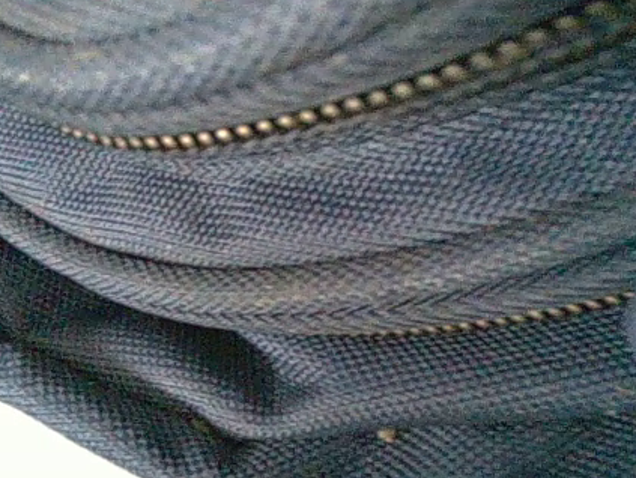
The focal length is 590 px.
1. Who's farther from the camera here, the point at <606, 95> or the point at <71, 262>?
the point at <71, 262>
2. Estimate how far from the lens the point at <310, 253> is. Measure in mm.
68 millimeters
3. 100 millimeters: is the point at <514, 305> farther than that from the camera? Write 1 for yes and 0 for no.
0
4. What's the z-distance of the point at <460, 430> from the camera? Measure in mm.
69 millimeters
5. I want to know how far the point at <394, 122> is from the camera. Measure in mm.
60 millimeters
